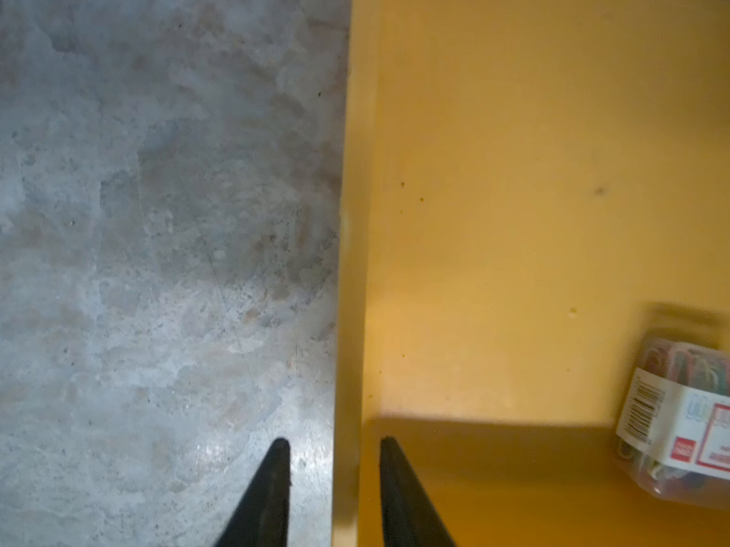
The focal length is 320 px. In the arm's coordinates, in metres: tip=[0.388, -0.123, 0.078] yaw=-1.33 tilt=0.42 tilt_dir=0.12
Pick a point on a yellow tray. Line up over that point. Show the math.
Yellow tray: pixel (568, 177)
Going straight down, the gripper lands at: (327, 368)
Error right in the picture ≈ 0.120 m
Error up in the picture ≈ 0.089 m
Picture right, in the arm's axes = (cos(yaw), sin(yaw)) = (cos(-1.33), sin(-1.33)) = (0.238, -0.971)
Picture up, in the arm's axes = (-sin(yaw), cos(yaw)) = (0.971, 0.238)
Move = error right · picture right + error up · picture up = 0.120 · (0.238, -0.971) + 0.089 · (0.971, 0.238) = (0.115, -0.095) m
Target = tip + move = (0.388, -0.123) + (0.115, -0.095) = (0.503, -0.218) m
Distance to move = √(0.115² + (-0.095)²) = 0.149 m
Lined up to begin with (within 0.02 m)? 0.149 ≥ 0.02, so no
